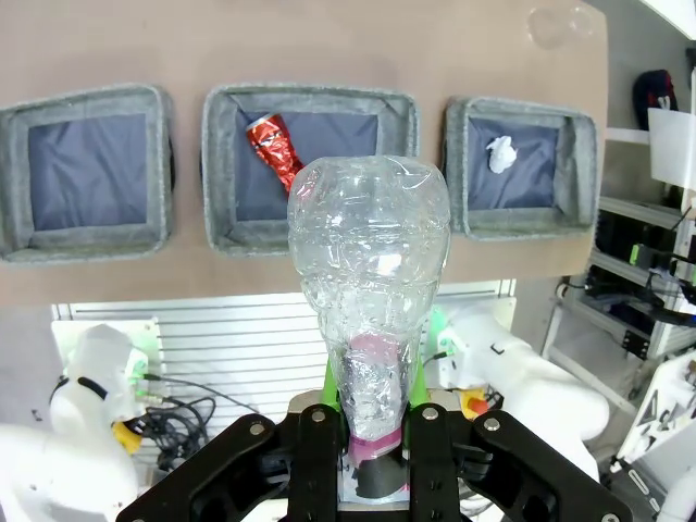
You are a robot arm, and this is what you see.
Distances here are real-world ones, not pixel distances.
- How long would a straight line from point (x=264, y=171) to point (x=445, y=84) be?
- about 31.8 centimetres
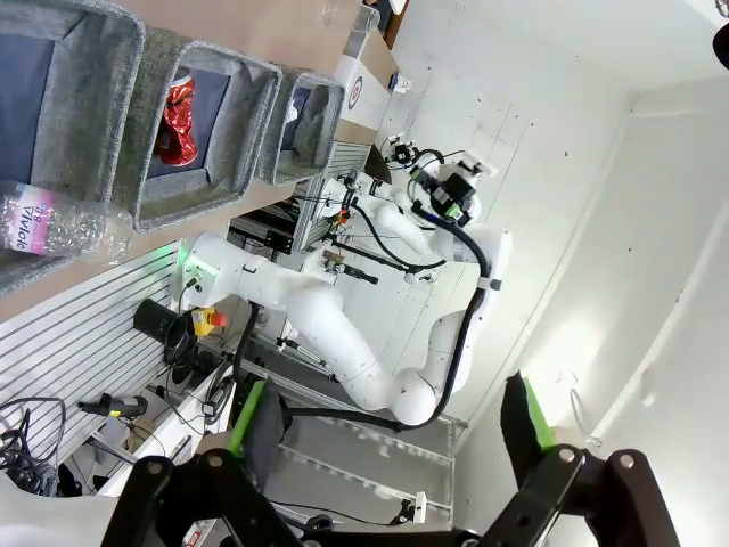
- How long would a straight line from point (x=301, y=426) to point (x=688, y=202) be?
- about 359.1 centimetres
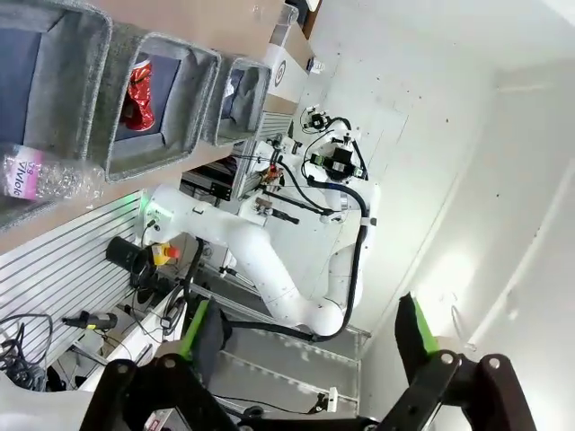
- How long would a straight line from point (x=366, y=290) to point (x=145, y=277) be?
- about 344.6 centimetres
